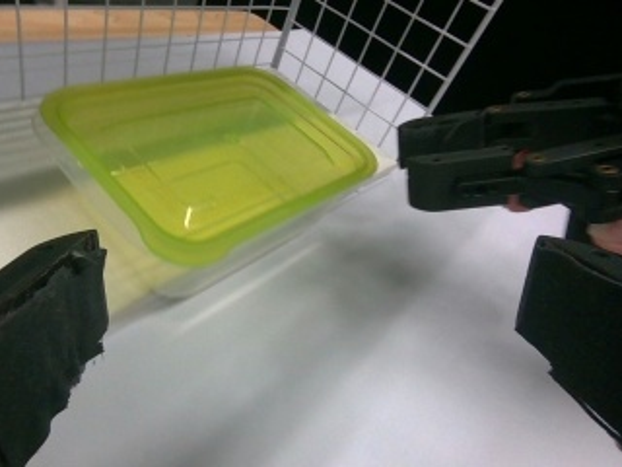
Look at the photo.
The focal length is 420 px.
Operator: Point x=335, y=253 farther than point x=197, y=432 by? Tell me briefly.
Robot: 4.3 inches more distance.
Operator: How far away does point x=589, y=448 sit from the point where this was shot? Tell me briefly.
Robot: Estimated at 9.8 inches.
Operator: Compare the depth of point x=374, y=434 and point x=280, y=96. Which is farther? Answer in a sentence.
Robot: Point x=280, y=96 sits farther back.
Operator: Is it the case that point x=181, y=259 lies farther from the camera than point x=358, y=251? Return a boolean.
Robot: false
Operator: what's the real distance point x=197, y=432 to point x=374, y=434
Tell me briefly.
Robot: 3.3 inches or so.
